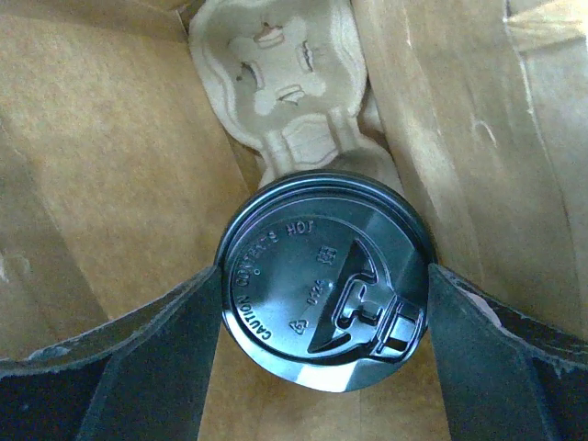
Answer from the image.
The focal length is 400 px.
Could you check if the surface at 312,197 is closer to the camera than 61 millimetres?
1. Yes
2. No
2

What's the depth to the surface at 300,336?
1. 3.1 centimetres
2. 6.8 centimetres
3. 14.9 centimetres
3

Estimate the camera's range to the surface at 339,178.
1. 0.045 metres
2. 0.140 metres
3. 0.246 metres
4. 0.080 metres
2

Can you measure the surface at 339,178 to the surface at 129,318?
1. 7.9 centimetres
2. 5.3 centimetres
1

